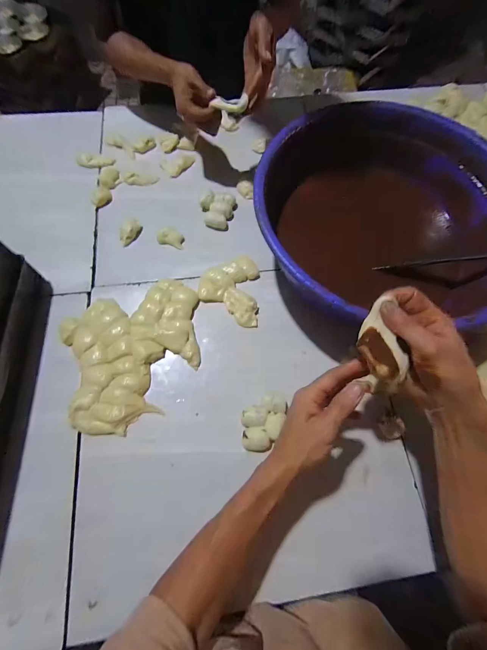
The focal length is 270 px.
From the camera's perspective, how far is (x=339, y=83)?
1.711 meters

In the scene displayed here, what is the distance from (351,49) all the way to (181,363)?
2.254 meters

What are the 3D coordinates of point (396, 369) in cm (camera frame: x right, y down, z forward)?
(15.4, 4.5, 27.1)

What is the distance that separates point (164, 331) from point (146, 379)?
0.084m

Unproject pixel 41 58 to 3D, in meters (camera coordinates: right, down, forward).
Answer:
(-1.027, -1.355, 1.370)

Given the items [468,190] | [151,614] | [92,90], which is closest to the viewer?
[151,614]

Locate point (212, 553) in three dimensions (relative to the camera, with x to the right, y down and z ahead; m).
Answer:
(-0.030, 0.223, 0.263)

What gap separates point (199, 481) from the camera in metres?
0.404

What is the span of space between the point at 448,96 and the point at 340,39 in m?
1.600

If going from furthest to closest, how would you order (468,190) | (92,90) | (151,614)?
(92,90) > (468,190) > (151,614)

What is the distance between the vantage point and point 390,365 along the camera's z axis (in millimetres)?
270

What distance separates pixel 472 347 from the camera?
0.478m

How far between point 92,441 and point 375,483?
1.401 ft

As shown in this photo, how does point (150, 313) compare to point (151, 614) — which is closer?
point (151, 614)

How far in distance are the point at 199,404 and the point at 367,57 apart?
7.411 ft

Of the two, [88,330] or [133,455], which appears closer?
[133,455]

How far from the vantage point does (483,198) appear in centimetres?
46.2

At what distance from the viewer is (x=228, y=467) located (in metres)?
0.416

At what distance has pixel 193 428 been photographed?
16.79 inches

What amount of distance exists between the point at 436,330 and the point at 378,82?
2268mm

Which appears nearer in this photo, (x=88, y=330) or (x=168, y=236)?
(x=88, y=330)

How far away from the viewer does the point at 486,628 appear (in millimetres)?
235

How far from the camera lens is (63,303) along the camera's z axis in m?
0.502
